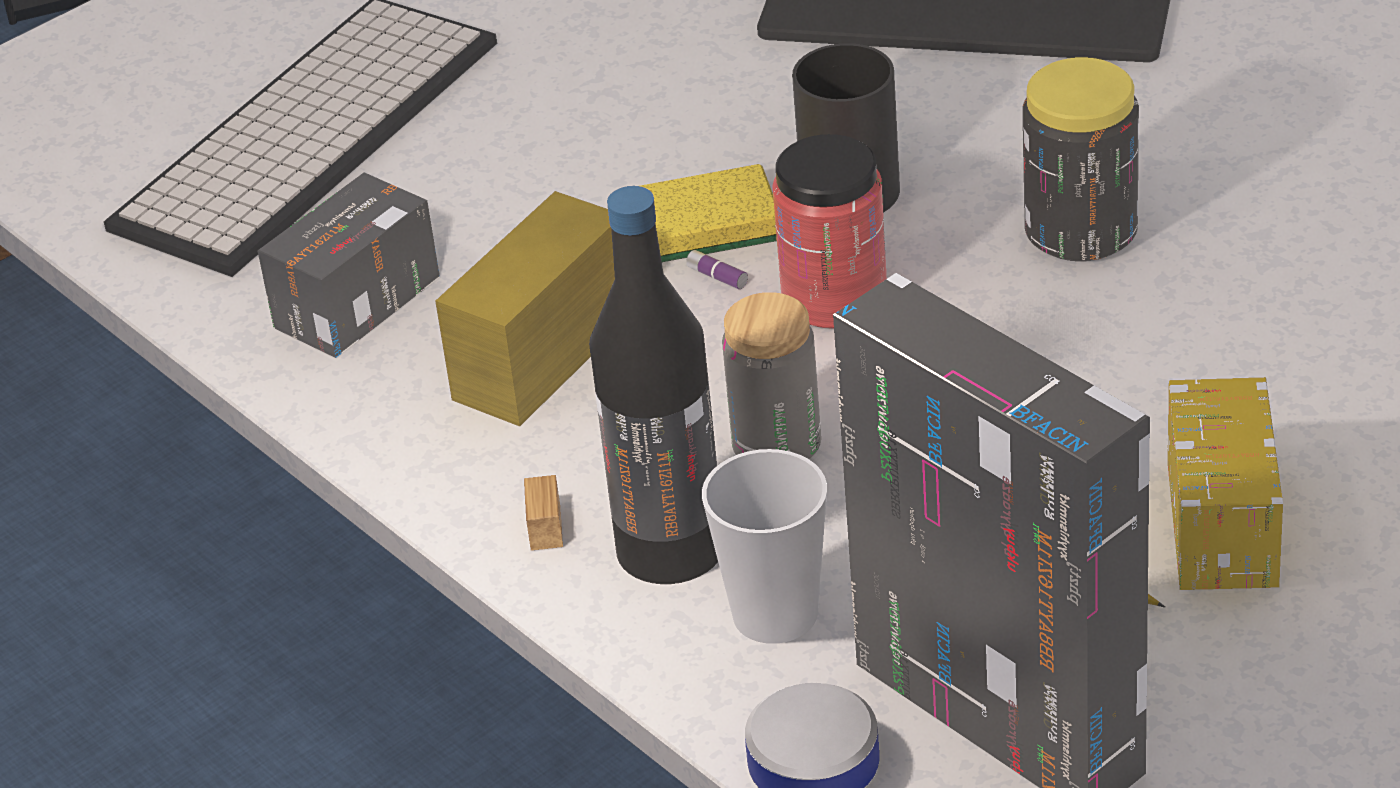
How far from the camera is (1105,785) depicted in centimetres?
206.3

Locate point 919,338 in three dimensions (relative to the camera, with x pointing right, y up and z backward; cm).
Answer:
(13.1, 3.3, -197.3)

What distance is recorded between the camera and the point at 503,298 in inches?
93.30

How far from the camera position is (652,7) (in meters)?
2.816

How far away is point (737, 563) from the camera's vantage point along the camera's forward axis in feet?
7.092

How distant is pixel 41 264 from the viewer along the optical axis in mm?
2623

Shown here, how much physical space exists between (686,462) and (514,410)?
0.236 metres

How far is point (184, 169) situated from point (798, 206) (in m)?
0.554

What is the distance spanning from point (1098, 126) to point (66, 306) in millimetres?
1562

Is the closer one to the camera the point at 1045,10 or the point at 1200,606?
the point at 1200,606

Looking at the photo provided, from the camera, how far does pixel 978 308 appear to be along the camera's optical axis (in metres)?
2.468

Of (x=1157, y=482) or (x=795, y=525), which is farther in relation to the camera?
(x=1157, y=482)

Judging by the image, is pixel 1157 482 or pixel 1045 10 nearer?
pixel 1157 482

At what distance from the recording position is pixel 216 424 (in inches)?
135.81

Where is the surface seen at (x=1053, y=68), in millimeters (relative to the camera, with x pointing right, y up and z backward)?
(264, 243, -2464)

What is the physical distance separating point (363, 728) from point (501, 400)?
2.547 ft

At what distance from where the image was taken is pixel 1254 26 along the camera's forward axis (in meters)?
2.723
